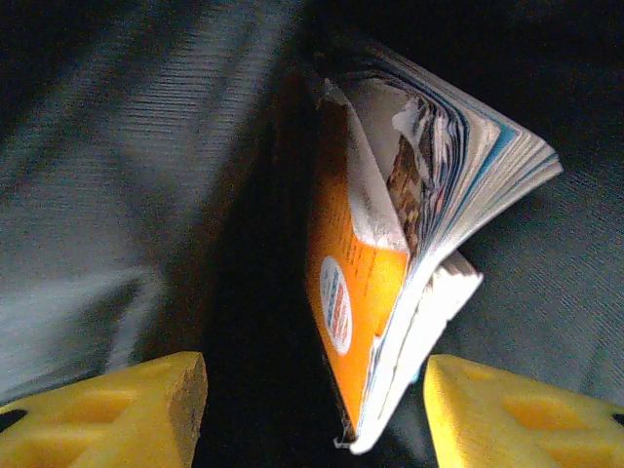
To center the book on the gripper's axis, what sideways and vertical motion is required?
4.3 centimetres right and 4.3 centimetres up in the gripper's frame.
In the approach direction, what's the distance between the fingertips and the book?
That'd be 3.3 centimetres.
